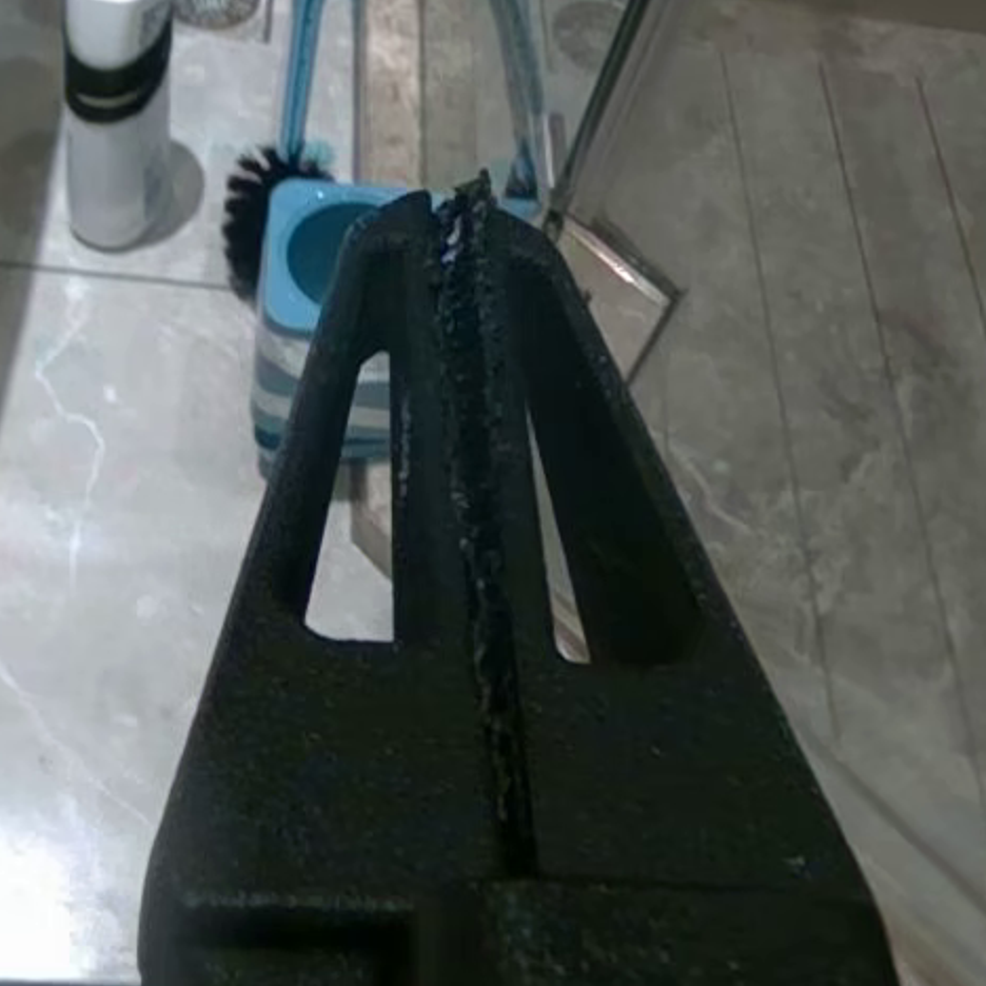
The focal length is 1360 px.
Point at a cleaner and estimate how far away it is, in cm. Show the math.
Pixel: (114, 66)
Endpoints: (63, 57), (171, 59)
Apparent size = √((171 − 63)² + (59 − 57)²) = 108 px
Actual size ≈ 6.3 cm
Distance = focal length × actual size ÷ apparent size = 1360 × 6.3 ÷ 108 = 79.3 cm
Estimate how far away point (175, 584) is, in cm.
79.2
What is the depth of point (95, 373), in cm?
86.2
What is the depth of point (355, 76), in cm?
101.7
